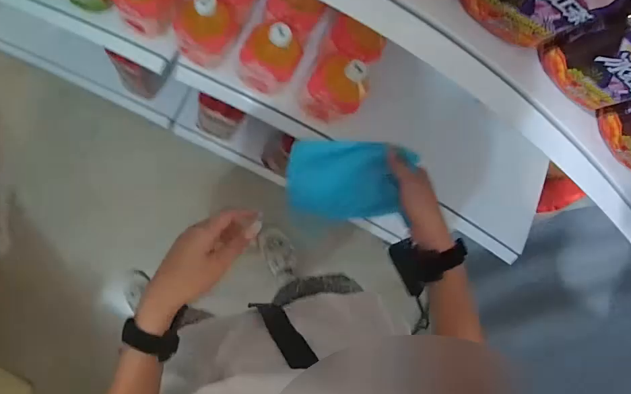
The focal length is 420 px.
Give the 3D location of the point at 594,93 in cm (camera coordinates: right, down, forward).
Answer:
(28.2, -9.7, 33.0)

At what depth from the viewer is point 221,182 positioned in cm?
124.0

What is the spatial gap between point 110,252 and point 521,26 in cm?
126.8

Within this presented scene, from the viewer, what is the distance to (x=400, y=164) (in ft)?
1.583

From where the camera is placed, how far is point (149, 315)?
36.6 centimetres

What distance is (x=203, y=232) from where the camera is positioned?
1.370 feet

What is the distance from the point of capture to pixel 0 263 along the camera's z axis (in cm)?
110.9

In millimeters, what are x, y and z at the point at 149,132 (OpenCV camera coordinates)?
(-475, -190, 1119)

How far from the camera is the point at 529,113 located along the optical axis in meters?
0.368

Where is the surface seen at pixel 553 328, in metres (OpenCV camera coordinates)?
(0.642, 0.328, 0.917)

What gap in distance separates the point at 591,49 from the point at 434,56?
15.4 cm

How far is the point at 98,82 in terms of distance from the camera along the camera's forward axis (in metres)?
1.043

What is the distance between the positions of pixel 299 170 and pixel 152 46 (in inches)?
15.95

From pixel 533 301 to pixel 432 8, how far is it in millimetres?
894

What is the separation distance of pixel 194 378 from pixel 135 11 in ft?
1.826

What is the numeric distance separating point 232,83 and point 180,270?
448 mm

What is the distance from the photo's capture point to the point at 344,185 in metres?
0.511

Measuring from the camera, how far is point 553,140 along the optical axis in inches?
15.09
